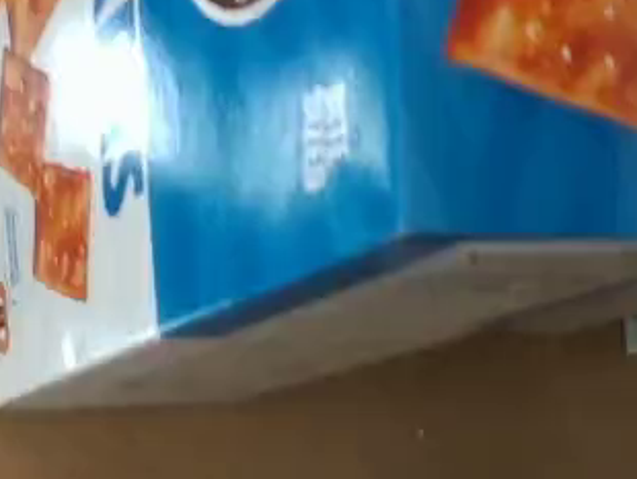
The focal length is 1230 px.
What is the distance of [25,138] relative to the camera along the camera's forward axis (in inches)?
10.99

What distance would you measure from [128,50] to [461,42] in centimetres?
9.2

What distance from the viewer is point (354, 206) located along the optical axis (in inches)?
6.02

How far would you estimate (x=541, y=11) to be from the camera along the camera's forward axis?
0.15m

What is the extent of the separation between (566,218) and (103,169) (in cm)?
11.2

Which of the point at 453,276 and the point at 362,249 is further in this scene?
the point at 453,276

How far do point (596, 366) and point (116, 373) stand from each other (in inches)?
8.74

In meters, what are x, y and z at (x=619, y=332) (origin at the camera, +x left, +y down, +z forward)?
(-0.106, 0.033, 0.436)

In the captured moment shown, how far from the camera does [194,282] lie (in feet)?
0.64

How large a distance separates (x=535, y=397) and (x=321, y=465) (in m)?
0.09

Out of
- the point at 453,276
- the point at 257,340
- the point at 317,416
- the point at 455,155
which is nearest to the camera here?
the point at 455,155

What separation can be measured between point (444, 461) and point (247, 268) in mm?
224

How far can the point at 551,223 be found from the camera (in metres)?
0.15

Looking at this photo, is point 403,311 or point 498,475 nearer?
point 403,311

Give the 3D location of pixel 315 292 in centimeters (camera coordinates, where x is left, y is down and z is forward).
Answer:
(0.0, 0.8, 17.7)

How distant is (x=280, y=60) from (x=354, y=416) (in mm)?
216

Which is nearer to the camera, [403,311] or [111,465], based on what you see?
[403,311]

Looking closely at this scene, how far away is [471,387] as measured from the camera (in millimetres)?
399

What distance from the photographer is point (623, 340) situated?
0.43 meters

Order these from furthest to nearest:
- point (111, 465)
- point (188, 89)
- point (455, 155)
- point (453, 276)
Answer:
point (111, 465) → point (188, 89) → point (453, 276) → point (455, 155)

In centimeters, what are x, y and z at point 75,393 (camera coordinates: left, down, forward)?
(5.7, 3.6, 28.8)

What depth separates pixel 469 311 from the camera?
8.33 inches

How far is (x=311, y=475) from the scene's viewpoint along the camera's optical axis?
363 millimetres
